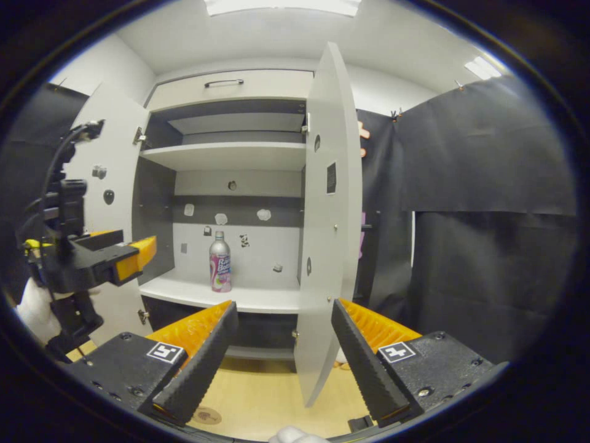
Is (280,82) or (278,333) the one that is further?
(278,333)

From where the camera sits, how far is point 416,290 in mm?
852

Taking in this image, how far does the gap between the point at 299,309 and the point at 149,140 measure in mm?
681

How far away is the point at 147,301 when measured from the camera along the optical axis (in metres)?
0.433

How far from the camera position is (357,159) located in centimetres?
18.5

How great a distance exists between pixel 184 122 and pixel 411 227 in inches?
47.79

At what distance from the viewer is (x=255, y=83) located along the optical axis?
15.80 inches

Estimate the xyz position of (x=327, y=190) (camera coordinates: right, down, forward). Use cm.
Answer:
(4.4, -4.8, 26.4)

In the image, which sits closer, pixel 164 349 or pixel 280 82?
pixel 164 349

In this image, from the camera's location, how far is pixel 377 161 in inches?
38.76

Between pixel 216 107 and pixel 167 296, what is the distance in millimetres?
614

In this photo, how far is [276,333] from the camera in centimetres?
60.2

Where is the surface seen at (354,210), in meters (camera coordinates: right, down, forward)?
(0.059, -0.012, 0.186)

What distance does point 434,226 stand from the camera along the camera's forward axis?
0.771 metres

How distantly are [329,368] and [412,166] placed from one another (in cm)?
107.5

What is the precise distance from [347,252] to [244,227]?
52.9 cm

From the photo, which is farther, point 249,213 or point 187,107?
point 249,213

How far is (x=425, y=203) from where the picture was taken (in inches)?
32.23

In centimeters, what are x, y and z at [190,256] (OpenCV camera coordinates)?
(-39.0, 14.9, 65.2)

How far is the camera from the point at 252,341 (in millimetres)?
545

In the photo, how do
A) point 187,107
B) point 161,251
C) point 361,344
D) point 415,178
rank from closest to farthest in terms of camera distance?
point 361,344
point 187,107
point 161,251
point 415,178

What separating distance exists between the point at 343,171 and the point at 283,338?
652 millimetres

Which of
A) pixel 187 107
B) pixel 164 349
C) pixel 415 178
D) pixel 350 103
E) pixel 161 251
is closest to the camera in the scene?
pixel 164 349
